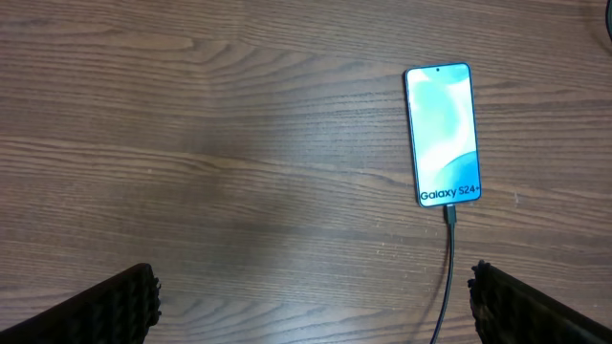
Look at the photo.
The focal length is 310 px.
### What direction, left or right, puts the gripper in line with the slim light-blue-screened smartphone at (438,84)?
right

